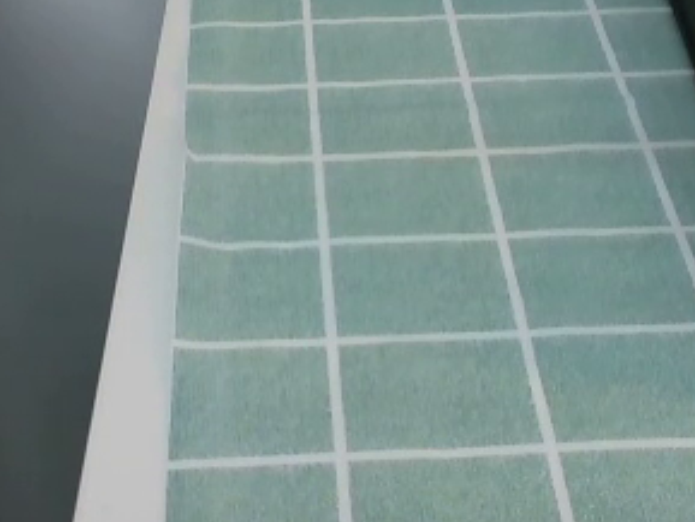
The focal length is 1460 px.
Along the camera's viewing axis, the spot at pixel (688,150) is 43.0 cm out.
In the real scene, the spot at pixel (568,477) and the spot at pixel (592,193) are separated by 11.2 cm, point to point.
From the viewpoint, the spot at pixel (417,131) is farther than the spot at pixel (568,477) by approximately 11.3 cm.
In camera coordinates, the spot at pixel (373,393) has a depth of 34.7 cm.
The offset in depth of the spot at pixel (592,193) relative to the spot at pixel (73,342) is -34.4 cm.
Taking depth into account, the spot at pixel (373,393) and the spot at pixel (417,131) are 11.6 cm apart.
